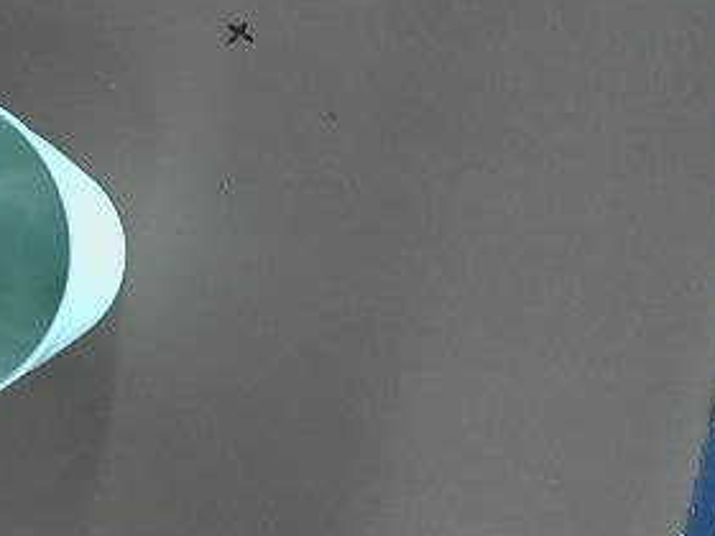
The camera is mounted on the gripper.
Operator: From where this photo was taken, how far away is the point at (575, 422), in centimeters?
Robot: 34.5 cm
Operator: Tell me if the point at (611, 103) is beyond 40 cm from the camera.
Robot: nope
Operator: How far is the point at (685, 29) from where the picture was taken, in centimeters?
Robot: 34.3 cm
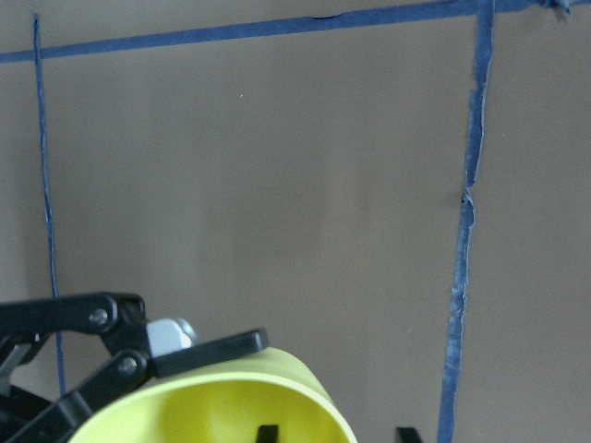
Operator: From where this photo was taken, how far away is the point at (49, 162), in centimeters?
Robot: 42.9 cm
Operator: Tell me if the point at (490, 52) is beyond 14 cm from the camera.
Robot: yep
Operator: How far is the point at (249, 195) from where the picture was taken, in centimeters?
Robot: 33.2 cm
